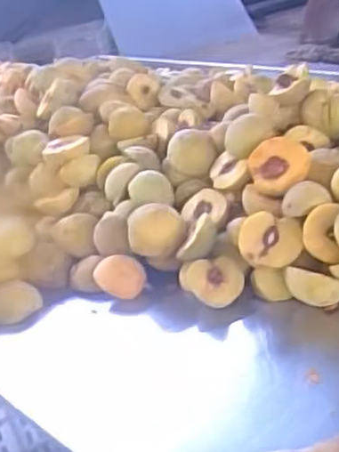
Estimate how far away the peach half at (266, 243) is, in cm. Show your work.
Edge pixels: (237, 241), (302, 241)
True size ≈ 7.7 cm
Apparent size = 302 - 237 = 65 px
Focal length ≈ 650 px
Distance = focal length * true size / apparent size = 650 * 7.7 / 65 = 77.0 cm
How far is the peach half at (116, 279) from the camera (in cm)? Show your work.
Edge pixels: (92, 276), (146, 276)
True size ≈ 7.1 cm
Apparent size = 146 - 92 = 54 px
Distance = focal length * true size / apparent size = 650 * 7.1 / 54 = 85.5 cm
